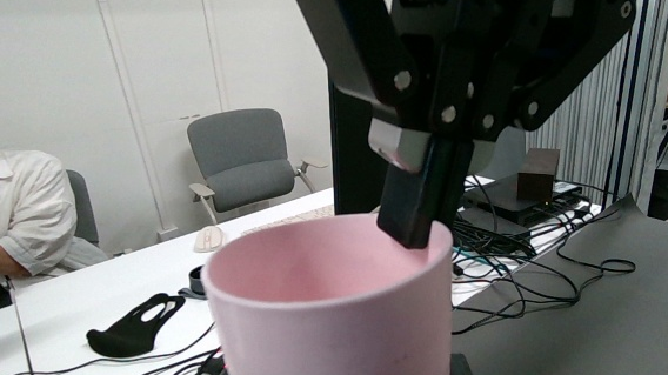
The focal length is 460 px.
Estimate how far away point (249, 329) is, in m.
0.10
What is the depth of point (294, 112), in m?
2.47
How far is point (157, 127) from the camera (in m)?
2.04
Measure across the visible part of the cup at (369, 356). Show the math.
True size ≈ 5.6 cm
Opposite edges: (225, 356), (449, 356)
Size in the image = 449 - 225 = 224 px
